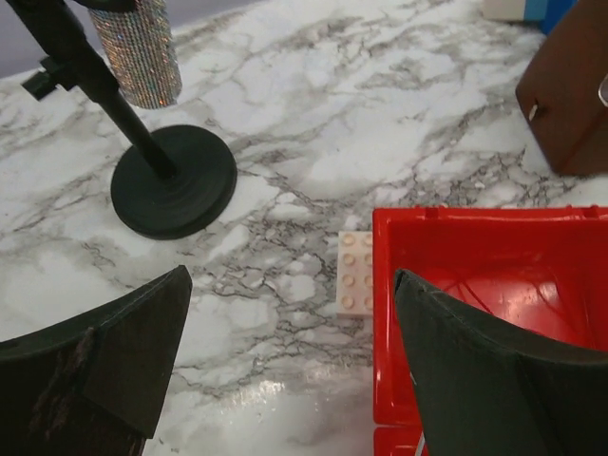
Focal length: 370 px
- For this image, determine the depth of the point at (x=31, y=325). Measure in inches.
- 12 in
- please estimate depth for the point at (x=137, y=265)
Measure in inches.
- 13 in
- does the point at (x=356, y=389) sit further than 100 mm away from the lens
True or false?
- true
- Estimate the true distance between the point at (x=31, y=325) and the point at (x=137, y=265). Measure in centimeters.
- 10 cm
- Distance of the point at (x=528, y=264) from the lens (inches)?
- 11 in
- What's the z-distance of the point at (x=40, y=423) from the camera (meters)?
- 0.07 m
